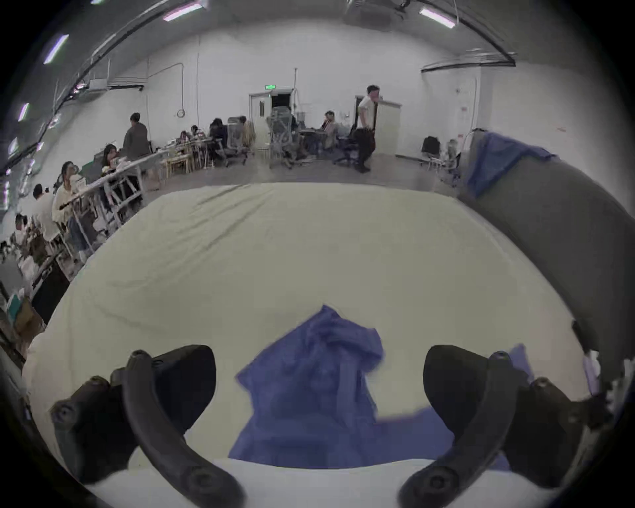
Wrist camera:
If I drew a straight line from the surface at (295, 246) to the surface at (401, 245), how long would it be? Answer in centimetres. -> Approximately 30.9 centimetres.
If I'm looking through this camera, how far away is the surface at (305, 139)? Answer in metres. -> Somewhere near 3.935 metres.
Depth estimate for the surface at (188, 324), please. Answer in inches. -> Looks like 11.4 inches.
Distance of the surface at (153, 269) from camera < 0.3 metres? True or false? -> false
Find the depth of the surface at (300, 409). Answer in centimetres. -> I'd say 19.3 centimetres.
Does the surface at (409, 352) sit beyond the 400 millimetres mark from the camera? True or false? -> false
